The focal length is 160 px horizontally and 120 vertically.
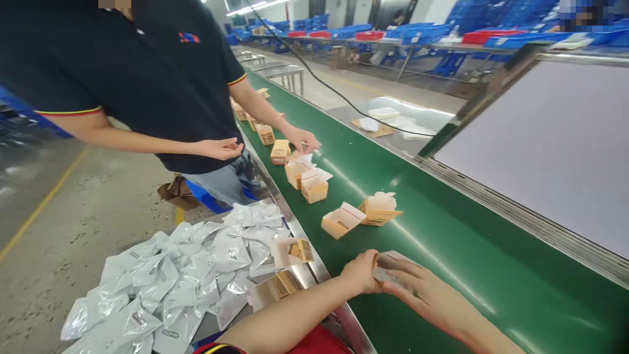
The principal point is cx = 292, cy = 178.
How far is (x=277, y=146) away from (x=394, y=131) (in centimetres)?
68.8

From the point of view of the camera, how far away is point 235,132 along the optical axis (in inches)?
21.44

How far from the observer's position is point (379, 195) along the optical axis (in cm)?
44.2

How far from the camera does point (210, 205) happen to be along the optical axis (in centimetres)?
110.7

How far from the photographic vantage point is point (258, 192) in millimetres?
1604

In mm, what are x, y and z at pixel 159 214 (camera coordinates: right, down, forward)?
(-1387, 494, 1622)

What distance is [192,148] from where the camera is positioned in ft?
1.463

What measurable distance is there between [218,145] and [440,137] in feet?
2.671

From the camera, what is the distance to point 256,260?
1.472 feet

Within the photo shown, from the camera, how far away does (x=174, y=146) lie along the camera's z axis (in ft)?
1.442

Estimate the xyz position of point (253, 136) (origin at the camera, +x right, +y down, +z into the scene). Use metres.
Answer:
(-0.262, -0.380, 1.030)

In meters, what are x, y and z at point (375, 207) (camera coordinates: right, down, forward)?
(0.240, 0.107, 0.448)

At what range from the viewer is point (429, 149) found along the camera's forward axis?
659 mm

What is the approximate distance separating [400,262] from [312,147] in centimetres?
43.7

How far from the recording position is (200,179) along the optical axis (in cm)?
67.8
